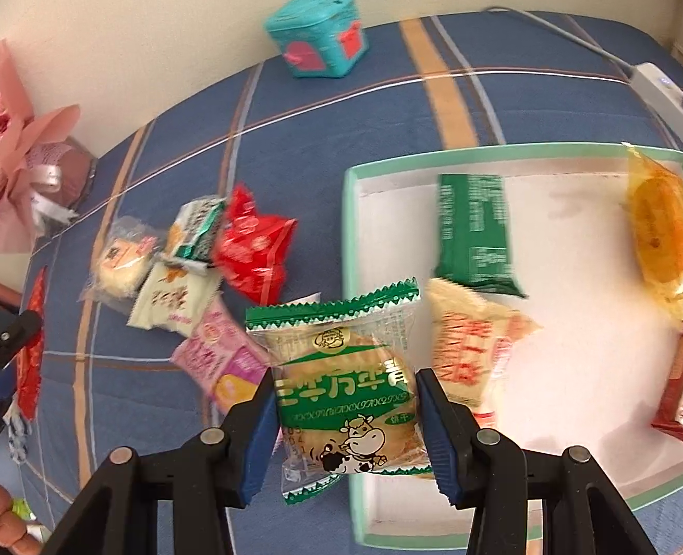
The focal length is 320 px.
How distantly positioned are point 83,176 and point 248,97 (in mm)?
359

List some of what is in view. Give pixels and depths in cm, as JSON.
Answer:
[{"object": "green biscuit pack", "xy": [346, 383], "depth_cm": 10.1}, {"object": "tray", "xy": [445, 156], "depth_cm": 18.8}]

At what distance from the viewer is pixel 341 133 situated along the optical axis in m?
0.252

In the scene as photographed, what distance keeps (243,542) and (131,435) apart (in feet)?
0.481

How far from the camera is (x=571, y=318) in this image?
0.155 metres

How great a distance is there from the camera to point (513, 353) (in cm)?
16.1

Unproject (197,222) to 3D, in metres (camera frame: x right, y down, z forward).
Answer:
(-0.116, -0.045, 0.240)

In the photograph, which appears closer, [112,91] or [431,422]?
[431,422]

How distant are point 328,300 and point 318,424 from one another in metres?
0.115

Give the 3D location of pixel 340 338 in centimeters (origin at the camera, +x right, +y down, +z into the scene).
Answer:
(0.0, 2.0, 10.6)

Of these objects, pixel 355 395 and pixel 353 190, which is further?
pixel 353 190

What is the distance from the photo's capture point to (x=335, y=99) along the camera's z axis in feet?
0.897

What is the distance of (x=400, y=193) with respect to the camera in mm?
215

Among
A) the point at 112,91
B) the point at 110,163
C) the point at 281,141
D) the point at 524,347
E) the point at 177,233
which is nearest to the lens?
the point at 524,347

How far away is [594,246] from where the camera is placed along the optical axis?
0.531ft

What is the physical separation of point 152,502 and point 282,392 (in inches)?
2.24

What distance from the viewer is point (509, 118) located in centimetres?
20.9

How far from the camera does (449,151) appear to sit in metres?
0.185
